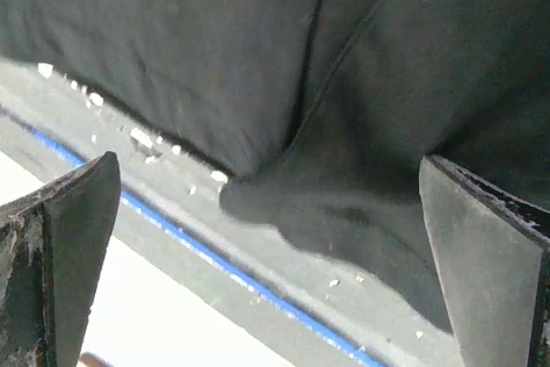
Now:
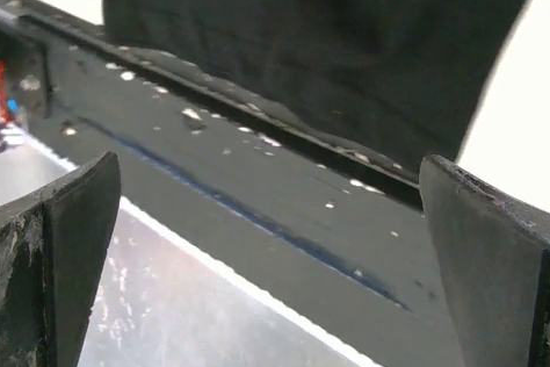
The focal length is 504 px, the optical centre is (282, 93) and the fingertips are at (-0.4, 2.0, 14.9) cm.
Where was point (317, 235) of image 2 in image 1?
[306, 299]
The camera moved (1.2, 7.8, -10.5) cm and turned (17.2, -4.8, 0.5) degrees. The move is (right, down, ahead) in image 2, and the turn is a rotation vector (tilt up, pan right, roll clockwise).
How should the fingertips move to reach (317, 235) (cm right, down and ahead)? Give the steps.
Same point in image 1: (306, 299)
Lens distortion: small
Without the rotation = (306, 299) rotated by (-17.2, 4.8, -0.5) degrees = (361, 510)
Parallax in y = 510 - 235 = 275 px
Pixels from centre = 510 - 93 = 417 px
Depth = (focal length * move down - pixels from centre * move ahead) / parallax = (504 * 7.8 - 417 * (-10.5)) / 275 = (3931.2 - (-4378.5)) / 275 = 8309.7 / 275 = 30.2 cm
Right of the camera = (x - centre x) * depth / focal length = (317 - 282) * 30.2 / 504 = 2.1 cm
Down from the camera = (y - centre y) * depth / focal length = (235 - 93) * 30.2 / 504 = 8.5 cm
Offset = (right, down, depth) - fingertips = (2.1, 8.5, 30.2) - (-0.4, 2.0, 14.9) = (2.5, 6.5, 15.3) cm
Between the fingers? no
